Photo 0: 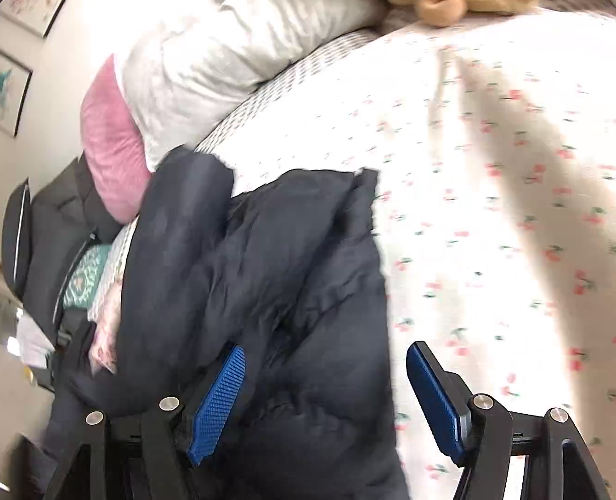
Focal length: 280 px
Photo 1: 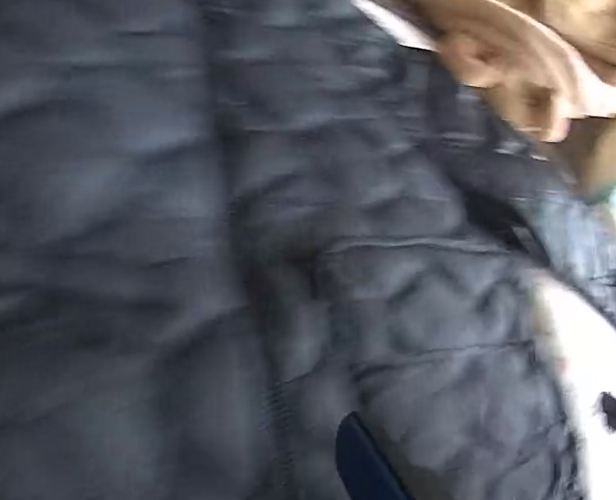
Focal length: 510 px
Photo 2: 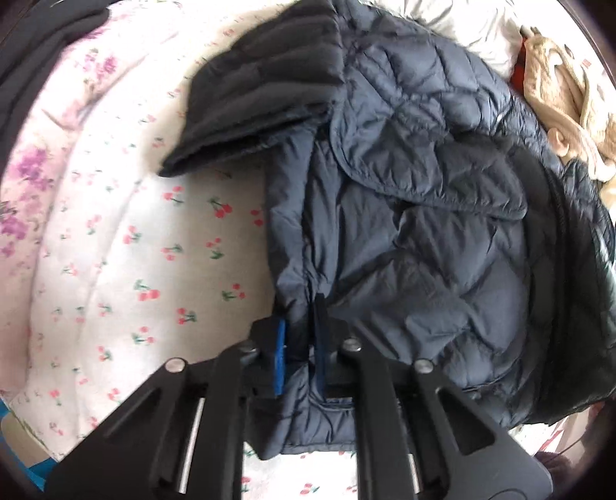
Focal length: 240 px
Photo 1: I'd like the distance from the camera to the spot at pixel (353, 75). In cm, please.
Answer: 45.7
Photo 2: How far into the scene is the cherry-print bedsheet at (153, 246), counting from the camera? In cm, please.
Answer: 13.0
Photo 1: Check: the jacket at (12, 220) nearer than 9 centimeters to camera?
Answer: no
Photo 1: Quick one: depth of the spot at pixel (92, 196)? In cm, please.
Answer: 22.8
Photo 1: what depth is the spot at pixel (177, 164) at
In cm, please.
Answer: 27.6
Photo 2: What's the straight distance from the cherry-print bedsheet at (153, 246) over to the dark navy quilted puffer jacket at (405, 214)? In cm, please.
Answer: 15.7
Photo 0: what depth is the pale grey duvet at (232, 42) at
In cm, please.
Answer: 51.4
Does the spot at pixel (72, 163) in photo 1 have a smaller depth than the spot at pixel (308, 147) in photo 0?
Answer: yes
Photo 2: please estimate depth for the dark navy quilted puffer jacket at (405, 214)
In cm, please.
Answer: 13.3
